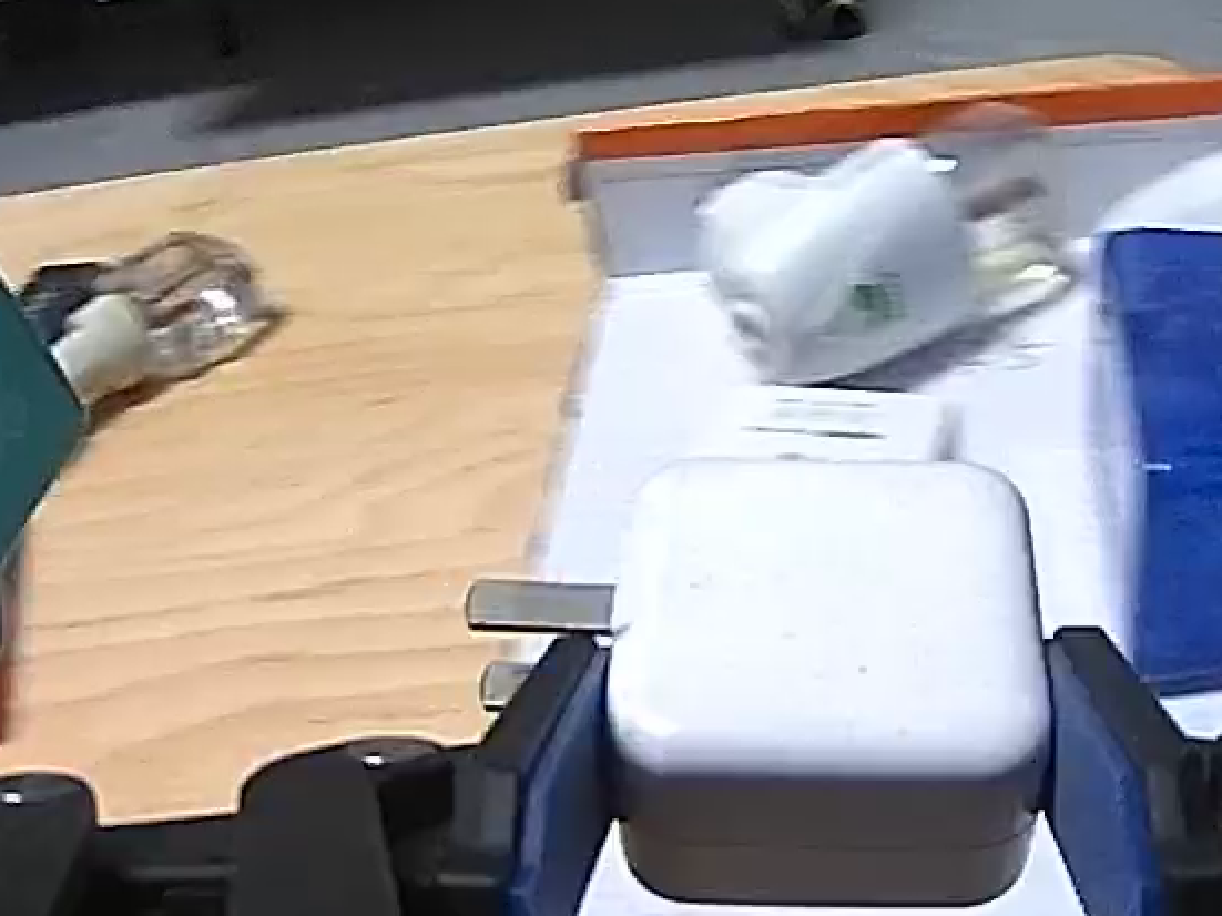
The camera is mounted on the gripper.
[request] A time-of-flight sensor at the camera times light round trips. Which gives the shorter round trip: the white adapter or the white plug charger?
[reply] The white plug charger.
[request] If this photo were rotated 90 degrees clockwise, would the white plug charger end up nearer the bottom or top?
[reply] Bottom.
[request] If the image were rotated 180 degrees, which side would the white plug charger be on, left or right?
[reply] Left.
[request] If y coordinates were measured upward from the bottom edge of the photo, which of the white plug charger or the white adapter would have the larger y?
[reply] The white adapter.
[request] If something struck the white adapter on its left as seen in the photo, would the white adapter move toward the edge or the middle of the frame?
[reply] The edge.
